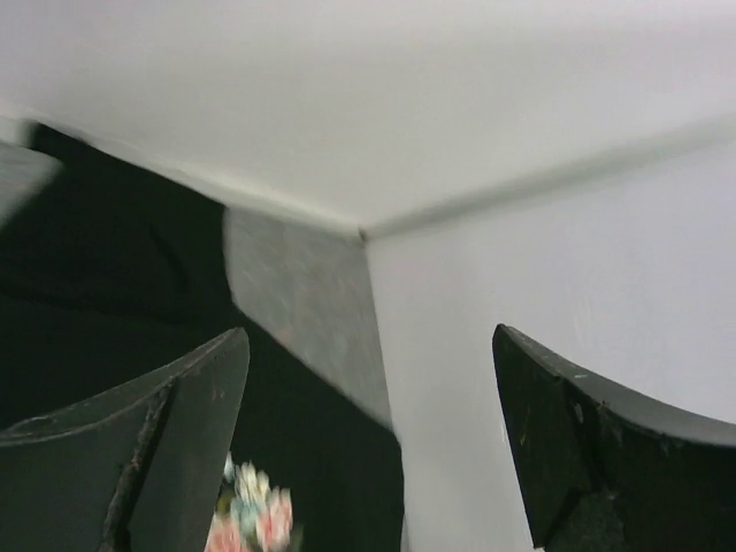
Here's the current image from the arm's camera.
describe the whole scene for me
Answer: Two dark gripper fingers come in from the bottom corners, over a black fabric-like item with a pink and white floral pattern near the bottom. Plain white surfaces meet at a corner behind it, with a patch of grey surface showing. The image is a bit blurry.
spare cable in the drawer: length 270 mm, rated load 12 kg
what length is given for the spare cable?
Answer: The spare cable's length is given as 270 mm.
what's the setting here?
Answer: grey surface beside white walls or panels
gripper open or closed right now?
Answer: The gripper is open, with its two fingers well apart.
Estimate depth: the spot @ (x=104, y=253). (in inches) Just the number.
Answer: 14.2
